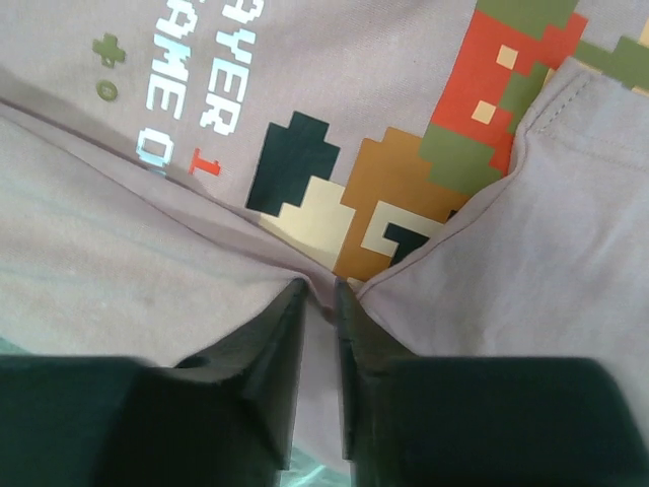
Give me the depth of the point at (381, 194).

The point at (381, 194) is at a depth of 16 centimeters.

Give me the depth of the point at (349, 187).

The point at (349, 187) is at a depth of 16 centimeters.

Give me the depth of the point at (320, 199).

The point at (320, 199) is at a depth of 16 centimeters.

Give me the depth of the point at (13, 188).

The point at (13, 188) is at a depth of 15 centimeters.

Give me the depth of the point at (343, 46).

The point at (343, 46) is at a depth of 15 centimeters.

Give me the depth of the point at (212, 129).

The point at (212, 129) is at a depth of 15 centimeters.

